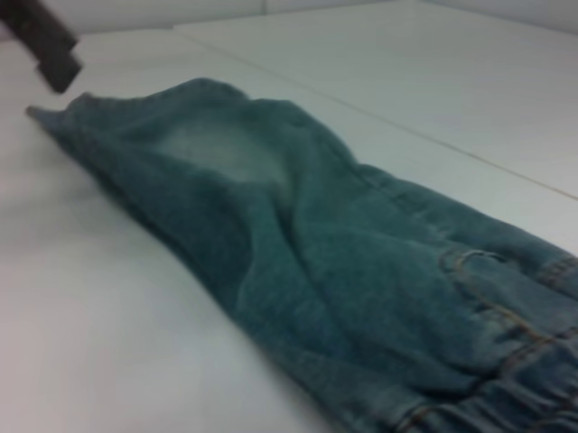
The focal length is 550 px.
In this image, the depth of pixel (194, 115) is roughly 49.7cm.
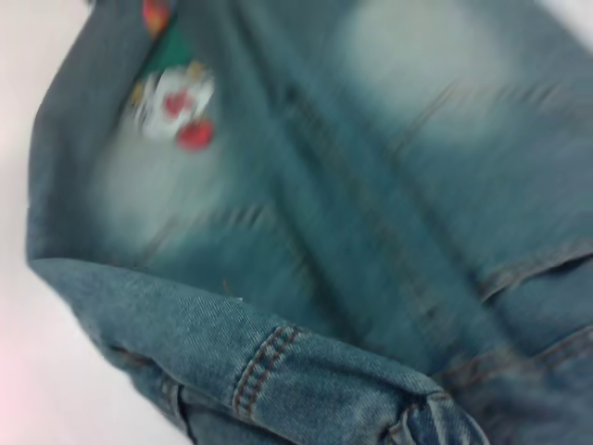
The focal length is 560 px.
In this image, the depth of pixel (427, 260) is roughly 31.0cm.
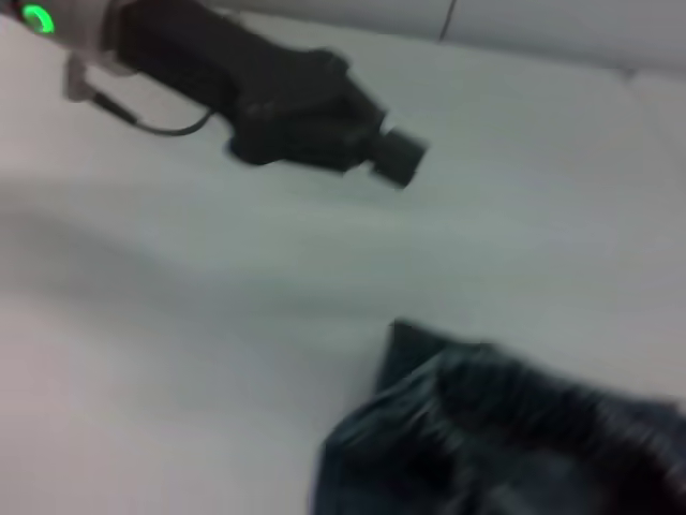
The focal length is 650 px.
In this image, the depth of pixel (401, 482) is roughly 31.6cm.
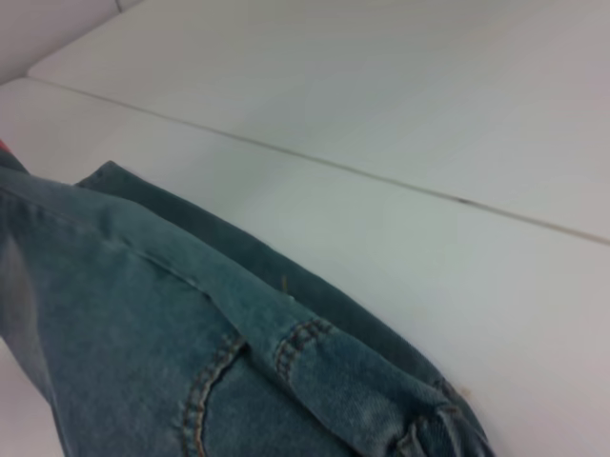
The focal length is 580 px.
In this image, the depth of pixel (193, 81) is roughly 70.5cm.
